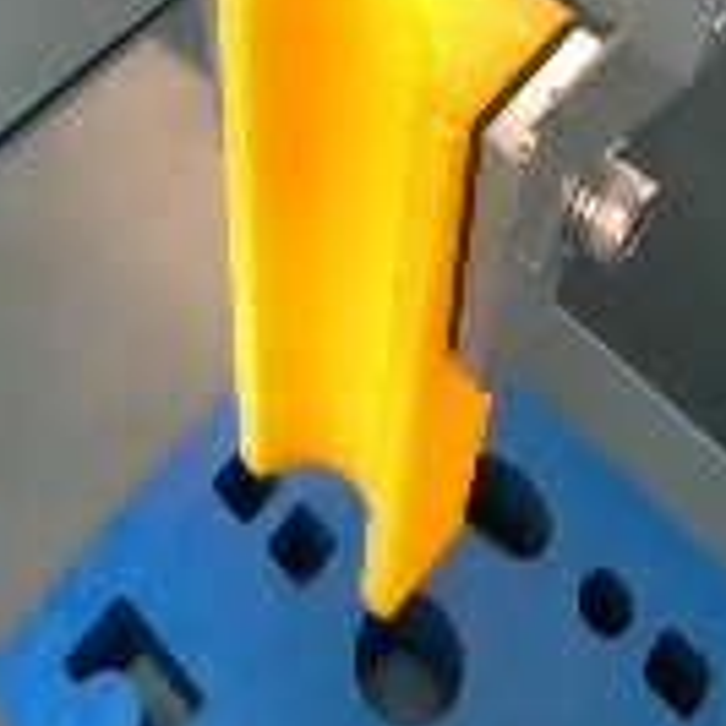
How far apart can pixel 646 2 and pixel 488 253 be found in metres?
0.030

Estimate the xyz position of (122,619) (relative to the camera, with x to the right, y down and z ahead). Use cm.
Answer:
(-10.0, 8.0, 34.8)

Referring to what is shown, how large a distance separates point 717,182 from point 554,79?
0.305 meters

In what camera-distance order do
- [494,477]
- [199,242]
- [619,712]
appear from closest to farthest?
[619,712] → [494,477] → [199,242]

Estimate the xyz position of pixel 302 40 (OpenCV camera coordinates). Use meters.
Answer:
(-0.009, -0.037, 0.132)

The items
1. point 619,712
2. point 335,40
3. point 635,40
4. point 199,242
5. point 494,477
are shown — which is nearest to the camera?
point 635,40

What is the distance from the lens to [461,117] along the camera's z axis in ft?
0.356

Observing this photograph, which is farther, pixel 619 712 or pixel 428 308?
pixel 619 712

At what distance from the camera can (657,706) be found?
0.328 metres

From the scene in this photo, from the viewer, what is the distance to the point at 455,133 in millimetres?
108

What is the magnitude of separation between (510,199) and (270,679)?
0.821 feet

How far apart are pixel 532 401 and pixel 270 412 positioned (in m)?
0.229

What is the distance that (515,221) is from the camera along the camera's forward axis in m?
0.109

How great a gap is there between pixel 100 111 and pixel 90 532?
22.0 centimetres

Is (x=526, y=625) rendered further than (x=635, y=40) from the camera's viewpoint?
Yes

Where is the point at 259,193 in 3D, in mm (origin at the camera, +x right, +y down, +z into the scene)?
(-18, -22, 146)

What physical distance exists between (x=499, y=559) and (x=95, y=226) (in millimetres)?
277

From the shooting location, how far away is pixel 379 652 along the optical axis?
0.375 meters

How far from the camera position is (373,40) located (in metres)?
0.130

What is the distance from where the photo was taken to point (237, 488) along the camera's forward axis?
1.264 ft

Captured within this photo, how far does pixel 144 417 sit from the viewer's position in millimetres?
432

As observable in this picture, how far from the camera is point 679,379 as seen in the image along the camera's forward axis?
0.440 metres

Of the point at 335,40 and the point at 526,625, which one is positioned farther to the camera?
the point at 526,625
